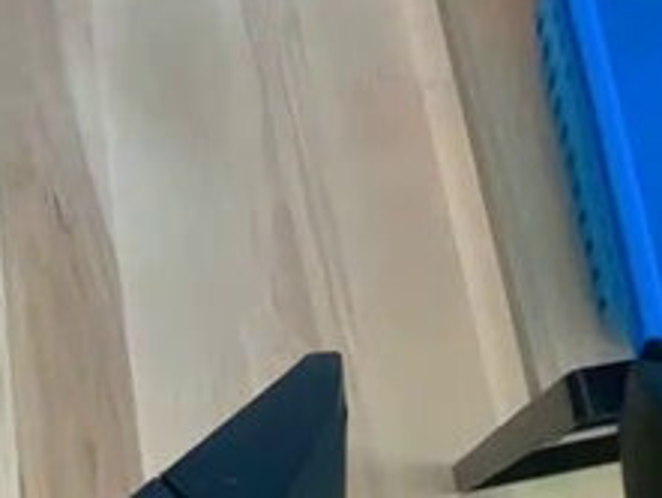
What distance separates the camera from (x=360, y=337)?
38.9 cm

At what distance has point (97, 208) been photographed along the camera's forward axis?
401mm

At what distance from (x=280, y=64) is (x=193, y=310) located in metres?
0.115

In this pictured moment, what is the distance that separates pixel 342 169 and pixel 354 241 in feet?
0.106

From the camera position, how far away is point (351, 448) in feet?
1.231

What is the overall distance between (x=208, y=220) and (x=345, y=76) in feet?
0.289

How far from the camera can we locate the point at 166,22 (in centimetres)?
42.9

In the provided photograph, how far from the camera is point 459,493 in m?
0.371

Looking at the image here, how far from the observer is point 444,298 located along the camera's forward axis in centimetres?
39.5

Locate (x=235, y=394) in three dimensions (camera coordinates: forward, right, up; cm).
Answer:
(38.0, -3.6, -5.6)

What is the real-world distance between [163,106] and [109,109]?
0.073ft

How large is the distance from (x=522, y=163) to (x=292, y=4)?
0.557 ft

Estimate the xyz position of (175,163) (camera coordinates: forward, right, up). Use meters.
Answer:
(0.409, -0.063, 0.036)

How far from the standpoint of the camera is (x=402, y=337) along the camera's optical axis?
15.33 inches

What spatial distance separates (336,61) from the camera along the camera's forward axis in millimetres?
426

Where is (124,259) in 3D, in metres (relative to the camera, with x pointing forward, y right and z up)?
(0.395, -0.081, -0.004)

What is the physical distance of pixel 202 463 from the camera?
7.8 centimetres
